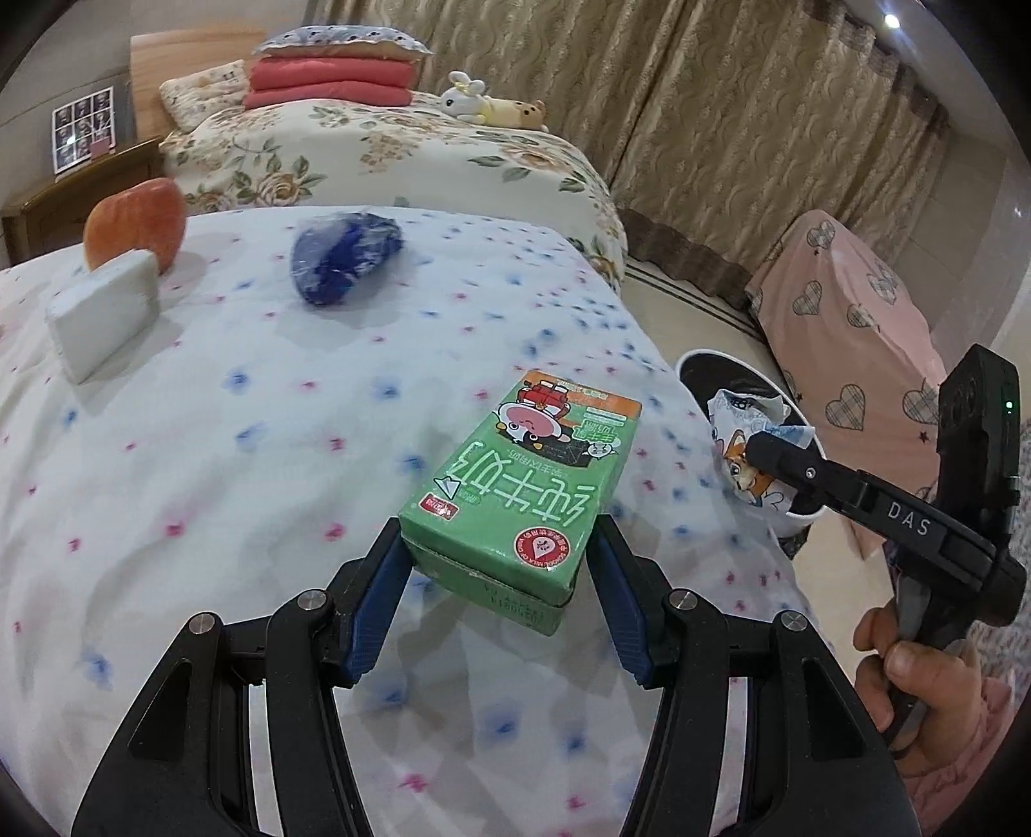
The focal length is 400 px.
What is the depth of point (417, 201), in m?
0.802
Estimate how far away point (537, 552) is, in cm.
9.2
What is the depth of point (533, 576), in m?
0.089
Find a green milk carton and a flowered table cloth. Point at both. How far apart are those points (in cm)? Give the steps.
Green milk carton: pixel (502, 524), depth: about 9.8 cm
Flowered table cloth: pixel (241, 451), depth: about 14.5 cm
Gap across the image: about 11.2 cm
Depth gap = 14.5 - 9.8 = 4.7 cm
Distance = sqrt(gap across the image^2 + depth gap^2) = sqrt(11.2^2 + 4.7^2) = 12.1 cm
